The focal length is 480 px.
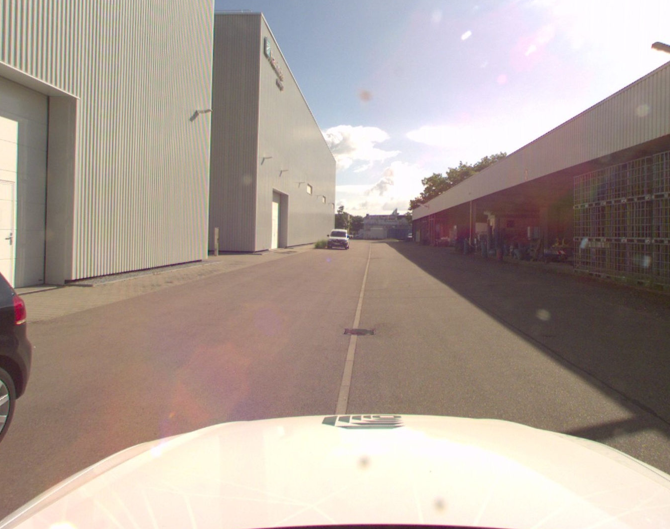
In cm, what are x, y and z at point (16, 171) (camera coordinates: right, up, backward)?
(-683, 199, -1057)

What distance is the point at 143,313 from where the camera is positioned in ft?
27.0

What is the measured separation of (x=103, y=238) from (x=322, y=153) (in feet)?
173

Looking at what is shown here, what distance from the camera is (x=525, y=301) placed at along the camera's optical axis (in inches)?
402

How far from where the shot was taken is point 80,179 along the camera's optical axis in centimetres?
1179

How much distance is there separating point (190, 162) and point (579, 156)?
14.3 metres

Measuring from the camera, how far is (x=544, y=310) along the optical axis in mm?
9057

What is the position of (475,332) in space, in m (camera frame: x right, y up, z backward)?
(2.10, -0.99, -7.19)

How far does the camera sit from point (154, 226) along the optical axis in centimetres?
1588

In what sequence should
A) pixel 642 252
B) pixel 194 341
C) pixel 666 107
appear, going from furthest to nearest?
pixel 642 252 → pixel 666 107 → pixel 194 341

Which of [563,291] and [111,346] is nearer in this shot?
[111,346]

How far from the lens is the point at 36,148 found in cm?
1119

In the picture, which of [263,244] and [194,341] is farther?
[263,244]

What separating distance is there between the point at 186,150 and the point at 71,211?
7.23 meters

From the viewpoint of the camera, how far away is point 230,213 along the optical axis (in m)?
29.4

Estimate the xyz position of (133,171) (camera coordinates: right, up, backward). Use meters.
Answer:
(-5.88, 2.71, -14.26)

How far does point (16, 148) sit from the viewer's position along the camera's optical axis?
10530 millimetres

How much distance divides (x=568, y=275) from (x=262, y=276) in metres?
10.3

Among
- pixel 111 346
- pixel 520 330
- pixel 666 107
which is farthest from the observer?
pixel 666 107

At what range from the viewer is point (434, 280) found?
15.0 meters

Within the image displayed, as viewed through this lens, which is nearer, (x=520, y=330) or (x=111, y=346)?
(x=111, y=346)

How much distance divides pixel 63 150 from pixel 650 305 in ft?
43.4

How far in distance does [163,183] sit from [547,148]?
49.8ft
